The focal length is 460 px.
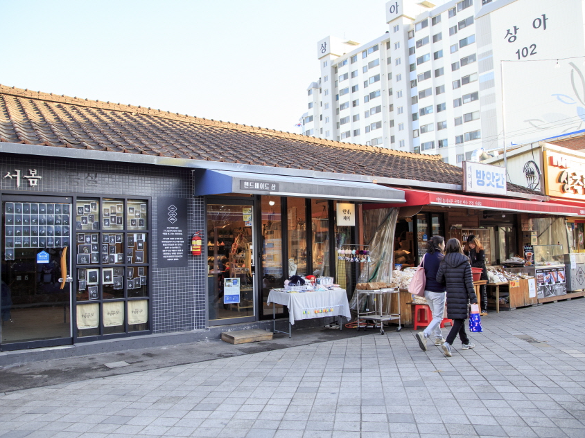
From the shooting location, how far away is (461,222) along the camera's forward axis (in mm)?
13662

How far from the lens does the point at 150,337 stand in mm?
7435

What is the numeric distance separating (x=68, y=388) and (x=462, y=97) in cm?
4928

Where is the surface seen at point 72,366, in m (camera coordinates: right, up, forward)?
(-3.01, -2.02, 6.28)

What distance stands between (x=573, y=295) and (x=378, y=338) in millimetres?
8604

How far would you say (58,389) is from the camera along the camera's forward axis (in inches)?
210

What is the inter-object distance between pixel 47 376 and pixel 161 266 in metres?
2.39

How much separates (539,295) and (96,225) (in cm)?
1120

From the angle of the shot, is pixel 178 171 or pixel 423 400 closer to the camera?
pixel 423 400

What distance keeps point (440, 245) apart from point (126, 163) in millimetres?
5176

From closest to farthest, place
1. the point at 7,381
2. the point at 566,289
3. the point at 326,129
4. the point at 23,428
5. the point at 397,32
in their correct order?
the point at 23,428
the point at 7,381
the point at 566,289
the point at 397,32
the point at 326,129

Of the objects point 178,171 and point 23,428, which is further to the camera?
point 178,171

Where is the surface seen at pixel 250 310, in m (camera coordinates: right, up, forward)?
(-0.79, -1.73, 8.77)

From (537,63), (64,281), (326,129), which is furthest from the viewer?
(326,129)

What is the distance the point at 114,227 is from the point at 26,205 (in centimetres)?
129

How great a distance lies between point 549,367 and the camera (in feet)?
19.9

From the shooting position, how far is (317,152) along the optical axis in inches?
475

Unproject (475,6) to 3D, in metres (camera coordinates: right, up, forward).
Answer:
(18.25, 21.28, 46.80)

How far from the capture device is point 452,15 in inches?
1927

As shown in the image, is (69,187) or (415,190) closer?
(69,187)

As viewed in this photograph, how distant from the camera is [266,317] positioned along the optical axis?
887cm

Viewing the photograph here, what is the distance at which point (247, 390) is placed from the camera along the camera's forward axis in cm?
528

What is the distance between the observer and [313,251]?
983 cm
